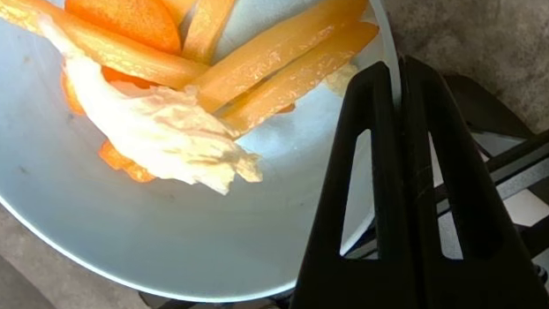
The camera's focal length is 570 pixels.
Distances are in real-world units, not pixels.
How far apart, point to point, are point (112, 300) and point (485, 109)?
Best guess: 80.0 cm.

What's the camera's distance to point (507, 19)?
Looks like 67.7 cm.

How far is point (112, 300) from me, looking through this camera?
About 113.5 cm.

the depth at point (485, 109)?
I'd estimate 64.6 cm.

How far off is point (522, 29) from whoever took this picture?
Approximately 67.8 cm.

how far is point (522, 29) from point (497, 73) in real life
Close to 6.8 cm.

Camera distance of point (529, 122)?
About 74.1 cm.

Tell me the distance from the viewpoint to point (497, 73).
It's roughly 71.6 cm from the lens.

